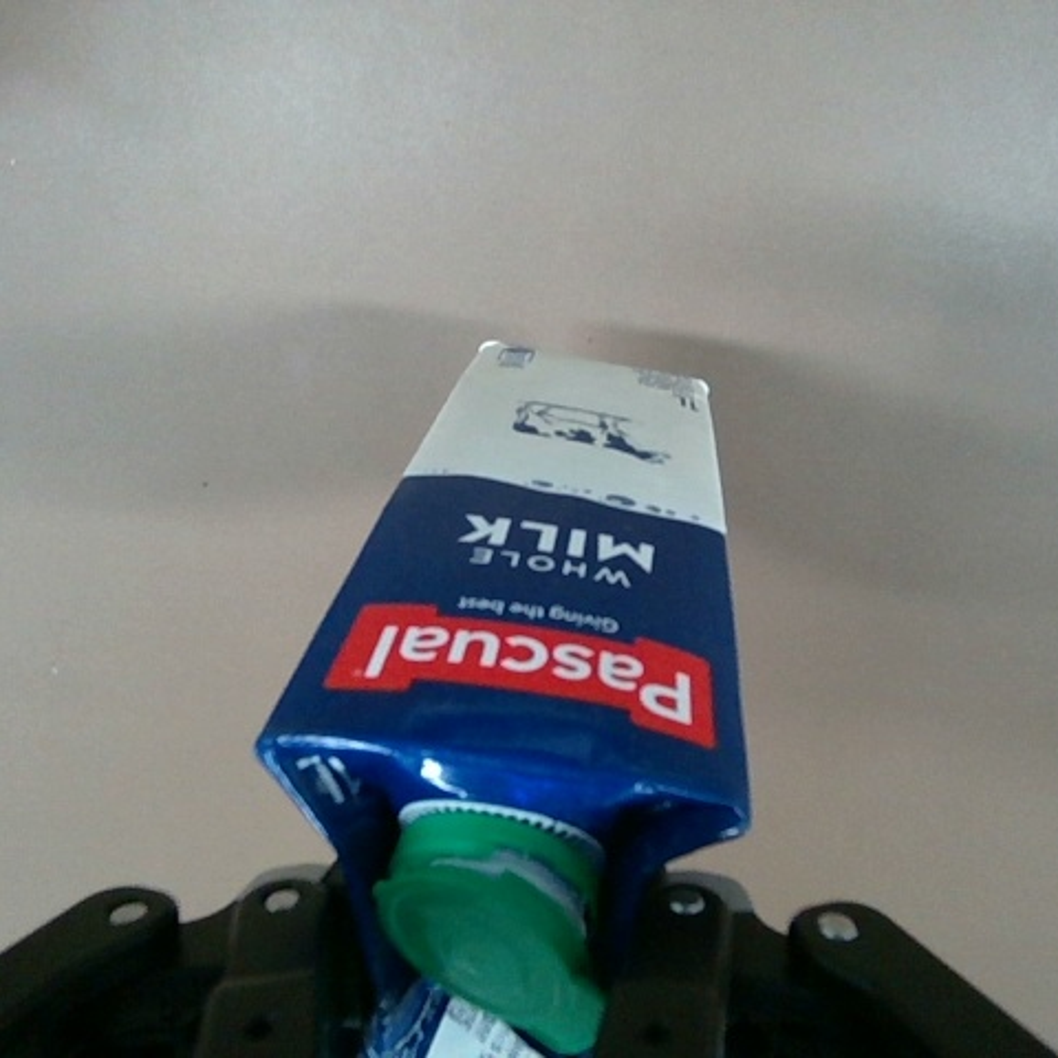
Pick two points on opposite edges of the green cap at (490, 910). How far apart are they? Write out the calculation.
Real size ≈ 2.8 cm
Endpoints: (391, 869), (586, 950)
Size in pixels = √((586 - 391)² + (950 - 869)²) = 211 px
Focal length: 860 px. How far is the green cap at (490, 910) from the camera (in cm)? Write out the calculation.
Distance from the camera = focal length · real size / size in pixels = 860 · 2.8 / 211 = 11.4 cm
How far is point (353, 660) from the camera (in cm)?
12.0
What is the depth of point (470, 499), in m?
0.162
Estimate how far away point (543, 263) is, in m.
0.381
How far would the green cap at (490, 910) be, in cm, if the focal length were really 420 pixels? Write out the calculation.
Distance from the camera = focal length · real size / size in pixels = 420 · 2.8 / 211 = 5.6 cm
